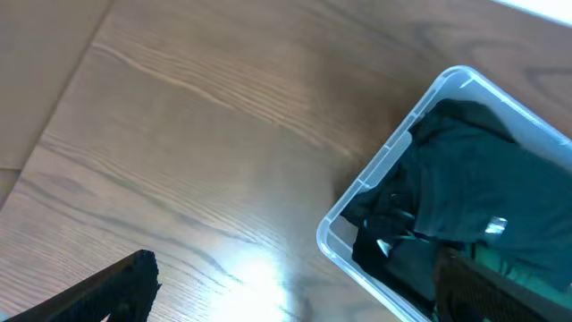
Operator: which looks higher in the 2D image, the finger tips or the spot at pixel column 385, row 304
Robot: the finger tips
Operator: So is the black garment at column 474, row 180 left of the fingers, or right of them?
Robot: right
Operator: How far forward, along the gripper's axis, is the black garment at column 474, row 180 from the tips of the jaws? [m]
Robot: 0.208
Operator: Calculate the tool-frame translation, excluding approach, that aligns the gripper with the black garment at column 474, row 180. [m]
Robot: right 0.207, down 0.087
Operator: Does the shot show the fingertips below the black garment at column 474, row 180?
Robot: yes
